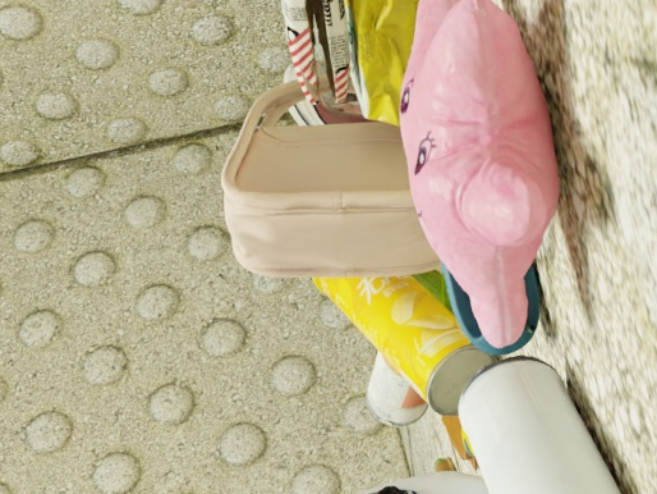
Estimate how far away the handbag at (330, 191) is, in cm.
100.8
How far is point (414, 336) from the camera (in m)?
0.99
